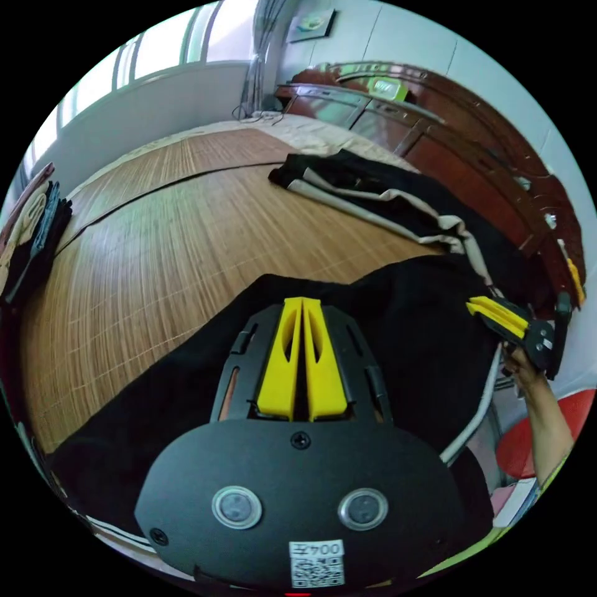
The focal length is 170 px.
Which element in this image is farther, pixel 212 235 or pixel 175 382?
pixel 212 235

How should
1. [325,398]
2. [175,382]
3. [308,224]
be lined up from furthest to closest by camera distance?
[308,224] > [175,382] > [325,398]

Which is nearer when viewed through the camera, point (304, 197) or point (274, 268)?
point (274, 268)

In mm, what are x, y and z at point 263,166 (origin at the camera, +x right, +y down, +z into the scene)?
(-118, -417, 427)

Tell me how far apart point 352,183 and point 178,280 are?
18.70 inches

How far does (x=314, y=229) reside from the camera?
0.31 m

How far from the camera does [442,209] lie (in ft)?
1.23

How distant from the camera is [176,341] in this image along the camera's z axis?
18.5 cm

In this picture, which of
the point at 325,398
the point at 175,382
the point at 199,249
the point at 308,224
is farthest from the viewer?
the point at 308,224

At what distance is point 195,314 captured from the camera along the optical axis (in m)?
0.20

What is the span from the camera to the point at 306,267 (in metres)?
0.27

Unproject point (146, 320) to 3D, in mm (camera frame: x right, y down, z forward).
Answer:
(-218, 23, 187)

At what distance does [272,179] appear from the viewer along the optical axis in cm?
38.0

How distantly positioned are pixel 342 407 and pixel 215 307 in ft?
0.67

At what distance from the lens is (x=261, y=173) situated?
40.0 centimetres

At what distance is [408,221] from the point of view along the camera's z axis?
1.226 ft

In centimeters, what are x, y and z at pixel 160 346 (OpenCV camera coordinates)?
(-18.1, 5.4, 17.7)

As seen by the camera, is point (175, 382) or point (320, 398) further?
point (175, 382)

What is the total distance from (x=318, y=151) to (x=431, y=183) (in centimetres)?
46.6

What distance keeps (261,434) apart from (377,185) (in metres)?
0.58

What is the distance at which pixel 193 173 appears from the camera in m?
0.37

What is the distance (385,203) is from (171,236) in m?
0.51

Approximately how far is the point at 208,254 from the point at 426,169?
2.836 ft
